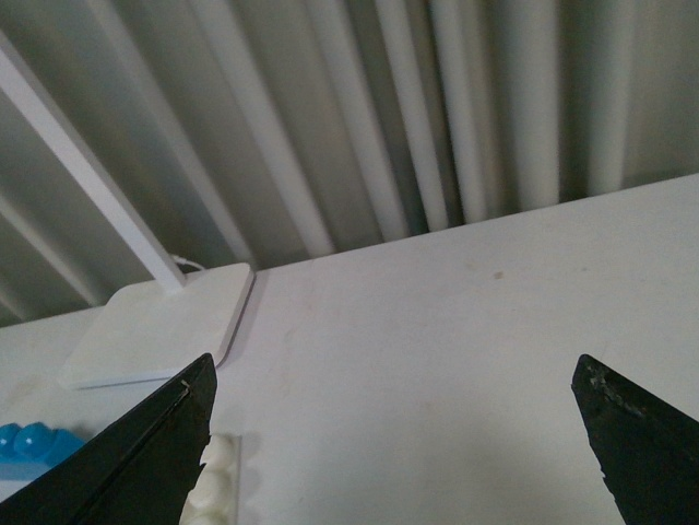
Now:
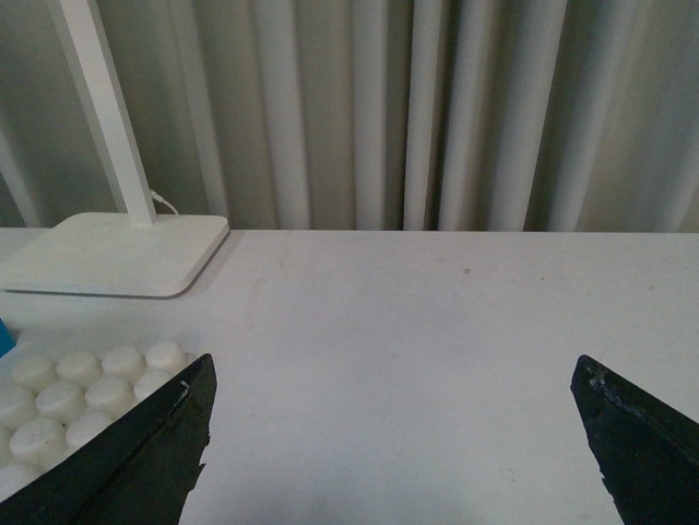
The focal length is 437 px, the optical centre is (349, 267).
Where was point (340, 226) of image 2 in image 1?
[362, 241]
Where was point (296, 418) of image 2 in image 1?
[340, 499]
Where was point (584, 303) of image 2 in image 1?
[634, 295]
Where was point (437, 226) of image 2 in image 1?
[462, 220]
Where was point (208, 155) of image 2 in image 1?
[214, 210]
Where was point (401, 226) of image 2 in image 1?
[424, 228]
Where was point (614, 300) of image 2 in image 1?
[670, 283]
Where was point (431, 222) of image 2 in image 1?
[455, 217]
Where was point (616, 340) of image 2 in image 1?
[675, 342]
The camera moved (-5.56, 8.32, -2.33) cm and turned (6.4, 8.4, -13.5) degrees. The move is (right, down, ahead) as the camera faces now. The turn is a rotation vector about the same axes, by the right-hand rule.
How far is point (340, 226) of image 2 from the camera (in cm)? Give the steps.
Match in image 1: (362, 241)
Lens distortion: small
Without the rotation = (362, 241) rotated by (-6.4, -8.4, 13.5) degrees = (298, 286)
Disparity in y = 286 - 226 = 60 px
Pixels from centre = 286 - 267 = 19 px
Depth = (focal length * move down - pixels from centre * move ahead) / disparity = (437 * 8.32 - 19 * (-2.33)) / 60 = (3635.84 - (-44.27)) / 60 = 3680.11 / 60 = 61.3 cm
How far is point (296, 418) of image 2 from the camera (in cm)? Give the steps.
Match in image 1: (340, 499)
Lens distortion: small
Without the rotation = (340, 499) rotated by (-6.4, -8.4, 13.5) degrees = (207, 555)
Disparity in y = 555 - 418 = 137 px
Pixels from centre = 555 - 267 = 288 px
Depth = (focal length * move down - pixels from centre * move ahead) / disparity = (437 * 8.32 - 288 * (-2.33)) / 137 = (3635.84 - (-671.04)) / 137 = 4306.88 / 137 = 31.4 cm
